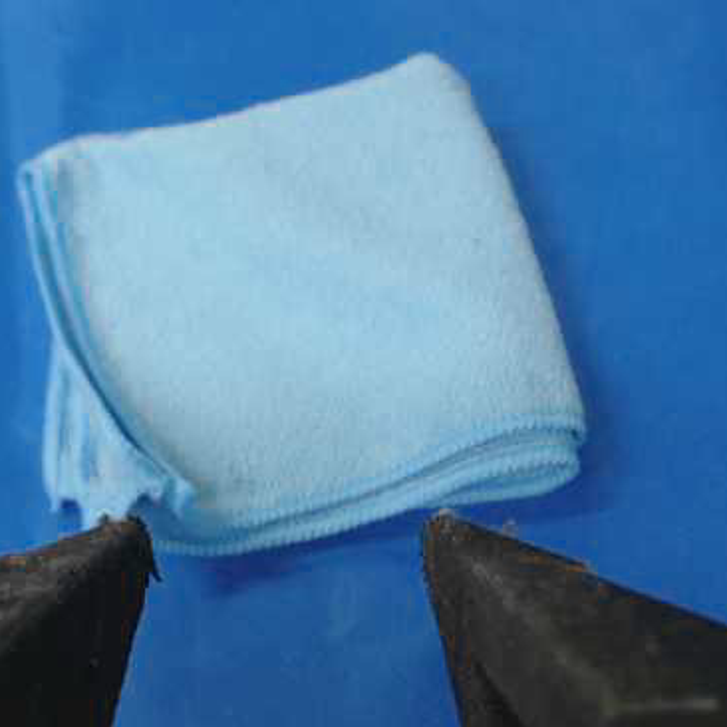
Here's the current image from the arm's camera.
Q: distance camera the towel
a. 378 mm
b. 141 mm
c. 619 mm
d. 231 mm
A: a.
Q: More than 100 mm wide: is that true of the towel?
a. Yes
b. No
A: a.
